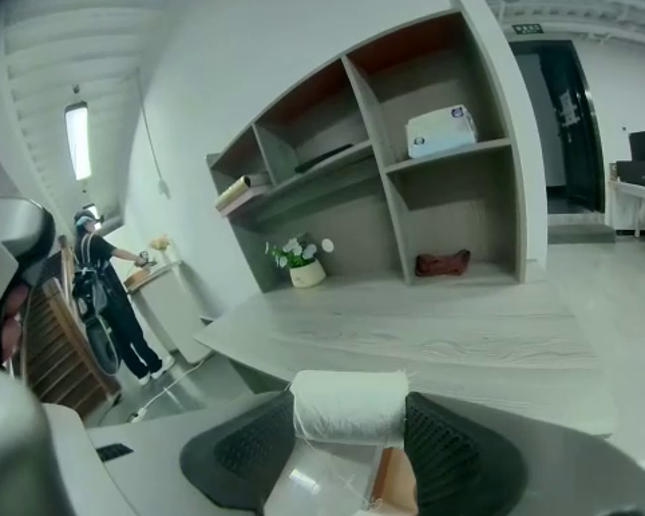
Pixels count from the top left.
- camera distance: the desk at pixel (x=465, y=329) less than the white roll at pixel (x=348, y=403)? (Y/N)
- N.
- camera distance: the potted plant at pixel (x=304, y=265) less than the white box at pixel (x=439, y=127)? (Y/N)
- N.
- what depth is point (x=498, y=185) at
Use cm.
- About 33.0 cm.
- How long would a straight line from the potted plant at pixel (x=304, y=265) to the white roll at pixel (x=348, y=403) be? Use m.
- About 0.592 m.
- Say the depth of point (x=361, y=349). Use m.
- About 0.286 m.
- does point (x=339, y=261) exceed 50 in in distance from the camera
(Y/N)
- N.
